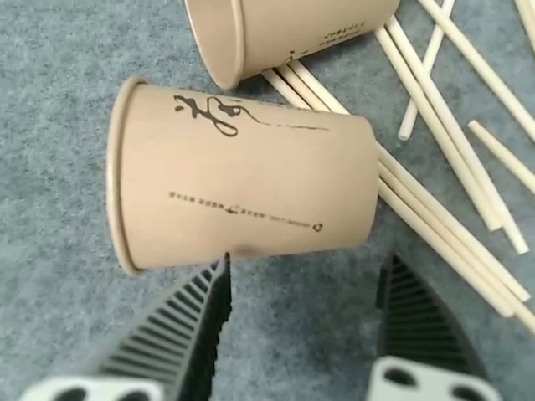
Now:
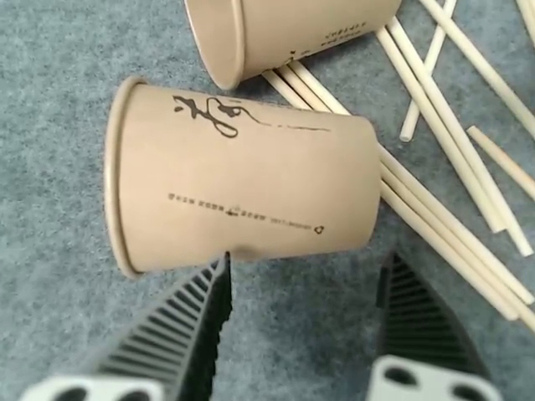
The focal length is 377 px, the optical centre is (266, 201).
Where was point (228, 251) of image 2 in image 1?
[227, 252]
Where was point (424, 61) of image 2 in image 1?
[422, 60]
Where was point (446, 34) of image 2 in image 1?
[444, 33]
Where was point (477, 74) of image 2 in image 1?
[475, 73]
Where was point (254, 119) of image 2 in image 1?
[254, 118]
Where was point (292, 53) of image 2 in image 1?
[291, 53]
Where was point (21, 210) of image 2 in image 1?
[22, 209]
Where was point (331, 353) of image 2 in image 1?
[329, 349]
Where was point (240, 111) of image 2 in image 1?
[240, 111]
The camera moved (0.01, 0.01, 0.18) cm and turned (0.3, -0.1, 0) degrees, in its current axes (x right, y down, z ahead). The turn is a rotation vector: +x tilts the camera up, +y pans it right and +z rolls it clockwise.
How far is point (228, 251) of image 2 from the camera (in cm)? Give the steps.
Match in image 1: (227, 252)
Lens distortion: small
With the camera's turn undone = (227, 252) rotated by (-0.3, 0.1, 0) degrees = (228, 254)
Parallax in y = 254 - 251 = 3 px, too small to triangulate
Depth by eye: about 12.7 cm
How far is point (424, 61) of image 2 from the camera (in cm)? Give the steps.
Match in image 1: (422, 60)
Lens distortion: small
With the camera's turn undone = (422, 60) rotated by (-0.3, 0.1, 0) degrees = (422, 62)
Parallax in x = 422 - 424 = -2 px, too small to triangulate
Depth by eye: about 19.8 cm
